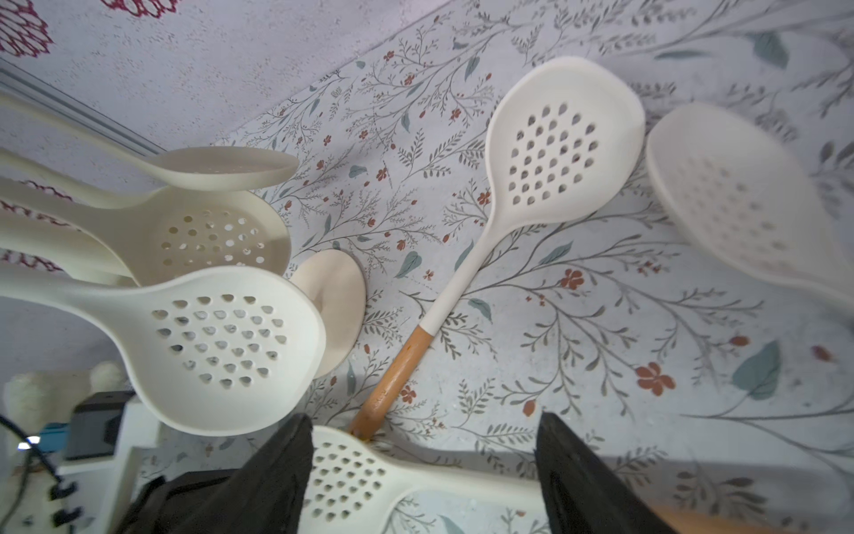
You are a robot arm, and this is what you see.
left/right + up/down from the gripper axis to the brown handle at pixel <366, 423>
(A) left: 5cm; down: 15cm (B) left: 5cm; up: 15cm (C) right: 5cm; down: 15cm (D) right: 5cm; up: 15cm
A
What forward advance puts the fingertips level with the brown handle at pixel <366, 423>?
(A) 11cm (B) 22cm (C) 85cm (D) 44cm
A
